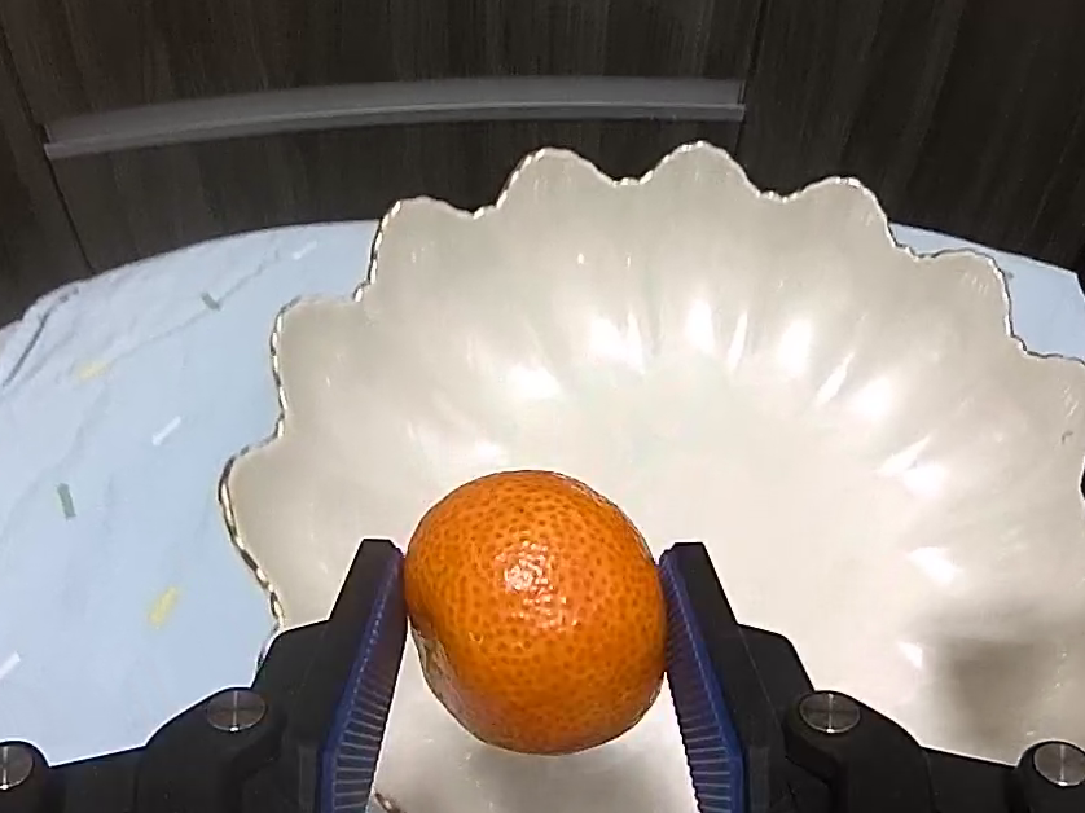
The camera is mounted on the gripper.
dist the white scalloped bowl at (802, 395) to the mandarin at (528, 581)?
Approximately 22.7 centimetres

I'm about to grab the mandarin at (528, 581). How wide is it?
Approximately 3.5 centimetres

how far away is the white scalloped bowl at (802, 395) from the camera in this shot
Approximately 30.1 centimetres

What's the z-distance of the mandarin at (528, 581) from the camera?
Approximately 10.1 centimetres

